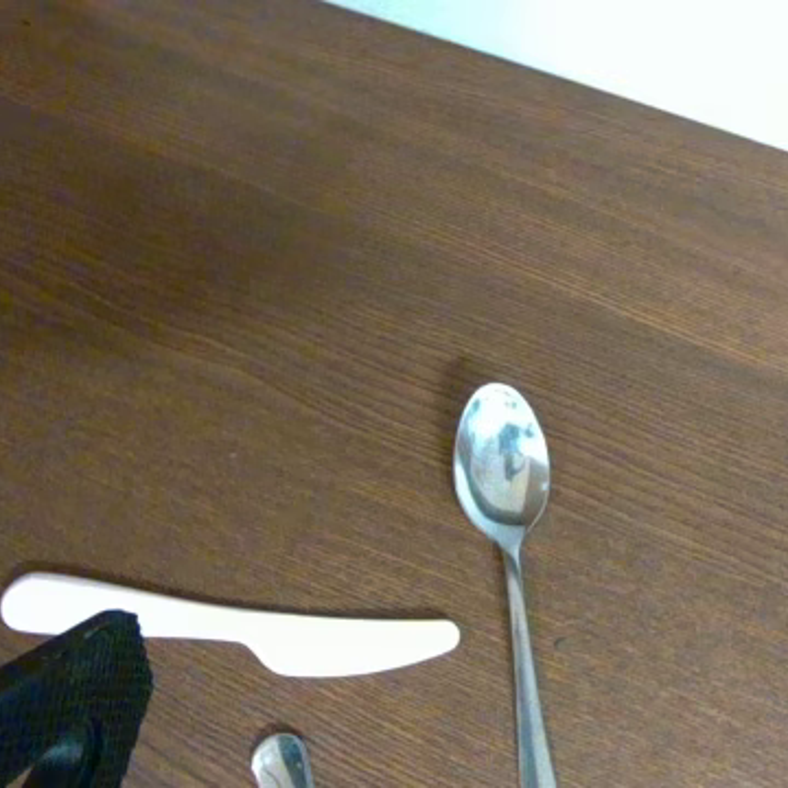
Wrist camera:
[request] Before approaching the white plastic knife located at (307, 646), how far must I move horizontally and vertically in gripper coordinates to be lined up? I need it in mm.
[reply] left by 69 mm / down by 136 mm
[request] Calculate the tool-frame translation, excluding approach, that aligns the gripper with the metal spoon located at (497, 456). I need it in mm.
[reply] right by 4 mm / down by 80 mm
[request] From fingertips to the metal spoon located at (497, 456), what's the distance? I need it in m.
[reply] approx. 0.200 m
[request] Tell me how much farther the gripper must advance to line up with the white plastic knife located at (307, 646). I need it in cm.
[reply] approx. 13.2 cm
